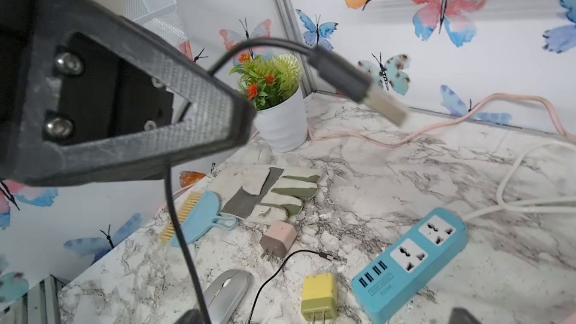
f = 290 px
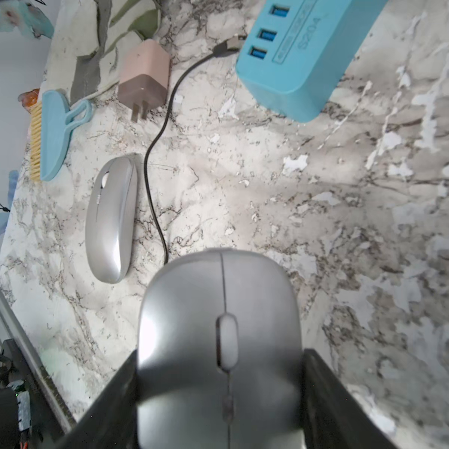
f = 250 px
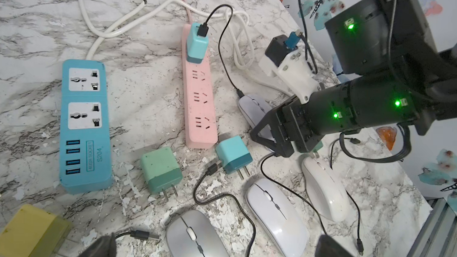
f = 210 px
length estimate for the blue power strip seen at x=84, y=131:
16 centimetres
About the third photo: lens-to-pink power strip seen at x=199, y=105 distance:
31 centimetres
